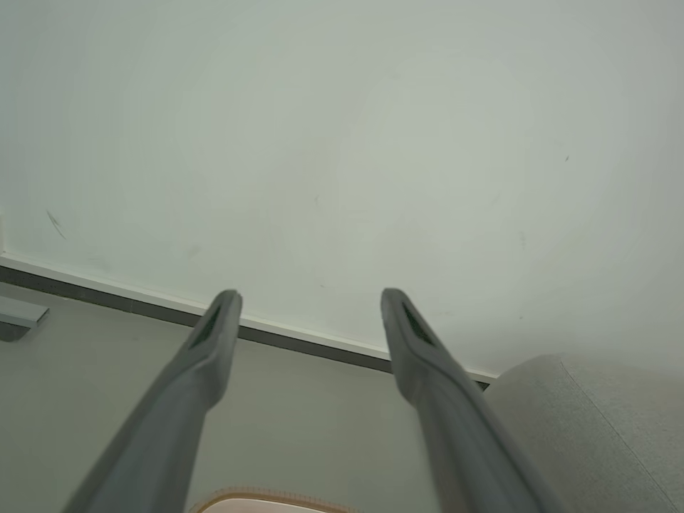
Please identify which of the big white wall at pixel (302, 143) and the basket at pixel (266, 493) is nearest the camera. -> basket
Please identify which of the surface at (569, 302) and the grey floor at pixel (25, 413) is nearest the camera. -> grey floor at pixel (25, 413)
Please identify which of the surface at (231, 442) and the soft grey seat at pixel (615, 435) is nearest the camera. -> soft grey seat at pixel (615, 435)
